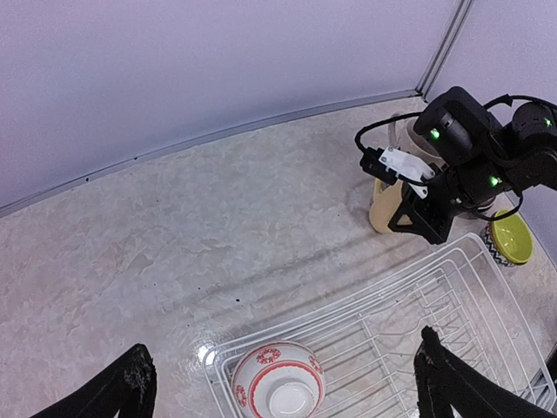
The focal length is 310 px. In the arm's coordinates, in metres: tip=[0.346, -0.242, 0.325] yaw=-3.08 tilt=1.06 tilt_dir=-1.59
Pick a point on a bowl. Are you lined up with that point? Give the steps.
Bowl: at (279, 378)
Where the gripper would land if it went straight down: (254, 383)
Offset right in the image ≈ 0.025 m
Offset up in the image ≈ 0.005 m
Image right, in the arm's axes = (cos(yaw), sin(yaw)) = (cos(-3.08), sin(-3.08)) = (-0.998, -0.062)
Image up, in the arm's axes = (-sin(yaw), cos(yaw)) = (0.062, -0.998)
Move = offset right × image right + offset up × image up = 0.025 × (-0.998, -0.062) + 0.005 × (0.062, -0.998) = (-0.025, -0.007) m
Goal = tip + move = (0.346, -0.242) + (-0.025, -0.007) = (0.321, -0.249) m
Distance to move = √((-0.025)² + (-0.007)²) = 0.026 m
Lined up (within 0.02 m)? 0.026 ≥ 0.02, so no
